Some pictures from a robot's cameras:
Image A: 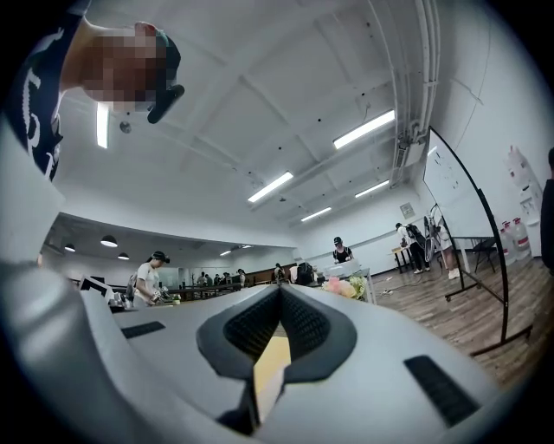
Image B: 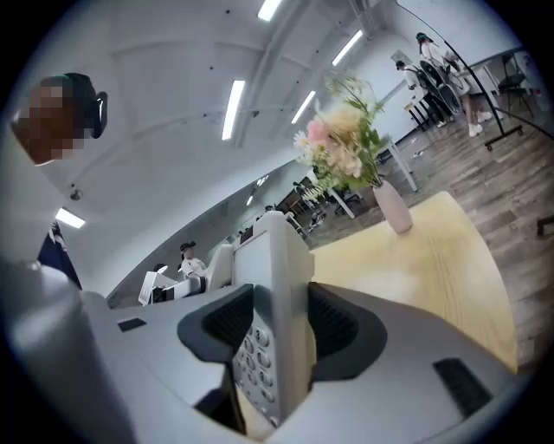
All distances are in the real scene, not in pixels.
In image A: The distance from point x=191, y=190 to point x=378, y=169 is 6.0 metres.
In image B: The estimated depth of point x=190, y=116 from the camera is 2.0 metres.
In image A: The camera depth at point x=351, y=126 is 2.5 metres.
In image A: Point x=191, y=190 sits 3.2 metres from the camera.
